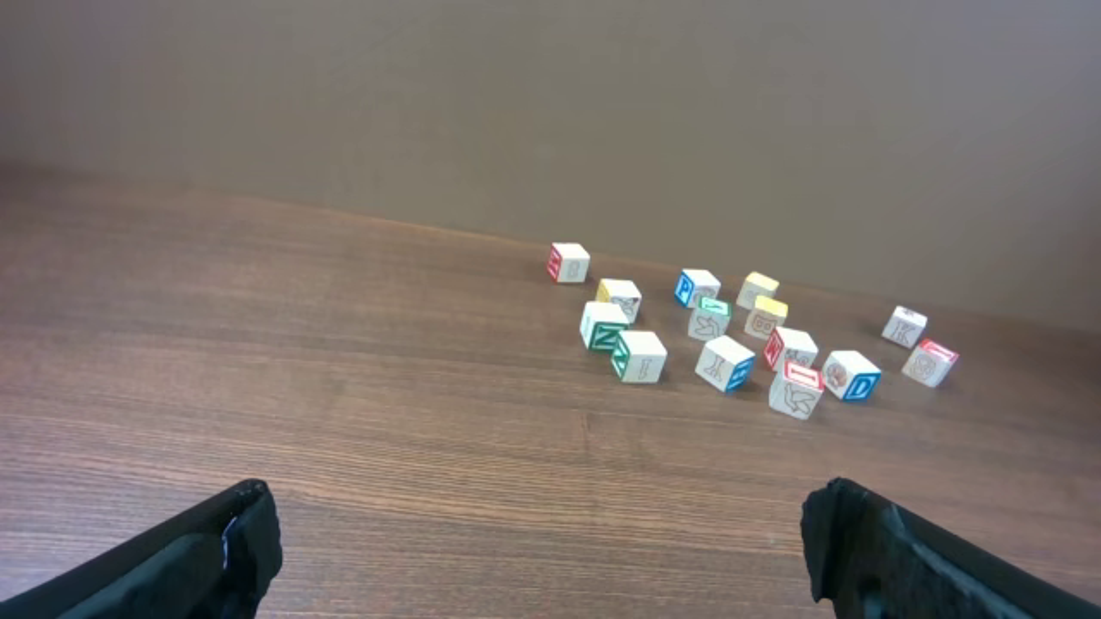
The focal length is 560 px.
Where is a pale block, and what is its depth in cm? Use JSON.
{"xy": [640, 355], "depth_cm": 41.7}
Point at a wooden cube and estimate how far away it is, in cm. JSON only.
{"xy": [797, 384], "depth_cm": 42.2}
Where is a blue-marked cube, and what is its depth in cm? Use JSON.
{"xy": [697, 284], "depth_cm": 54.5}
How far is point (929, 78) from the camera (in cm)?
55.4
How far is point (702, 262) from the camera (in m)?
0.652
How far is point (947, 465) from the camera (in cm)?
41.6
